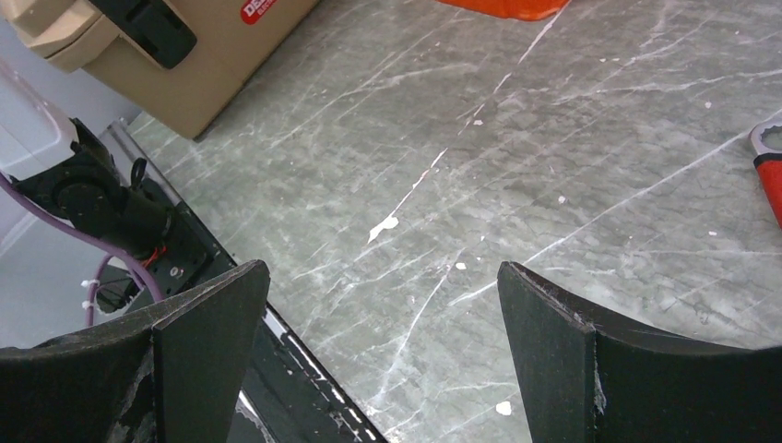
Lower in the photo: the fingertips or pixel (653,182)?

The fingertips are lower in the photo.

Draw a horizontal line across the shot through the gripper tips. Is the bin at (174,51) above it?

Yes.

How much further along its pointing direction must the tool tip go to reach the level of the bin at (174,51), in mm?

Roughly 341 millimeters ahead of the tips.

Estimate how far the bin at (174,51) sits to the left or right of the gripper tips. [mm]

My estimate is 242 millimeters to the left.

